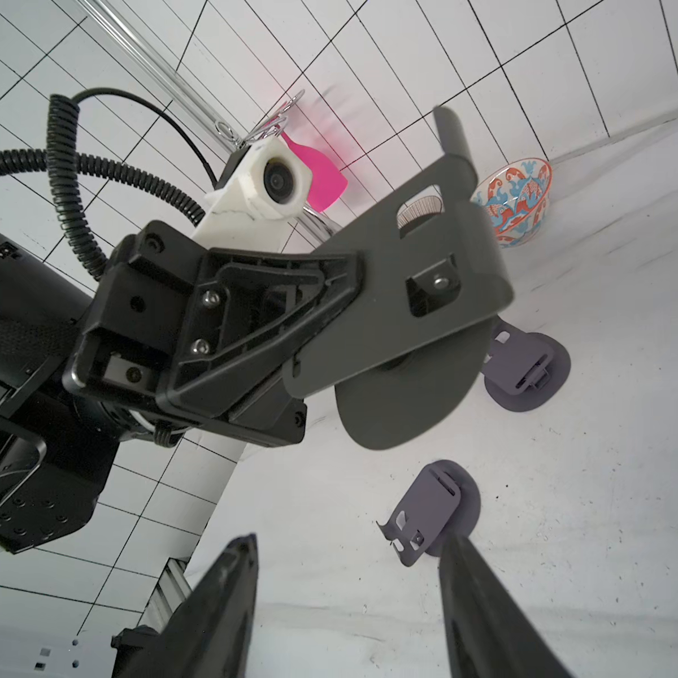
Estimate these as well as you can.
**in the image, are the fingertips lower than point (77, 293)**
yes

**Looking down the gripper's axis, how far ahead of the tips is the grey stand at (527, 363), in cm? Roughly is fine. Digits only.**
26

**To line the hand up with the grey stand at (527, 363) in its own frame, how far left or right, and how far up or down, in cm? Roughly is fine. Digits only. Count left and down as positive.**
[-17, 10]

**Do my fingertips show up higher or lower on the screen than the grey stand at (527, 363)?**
lower

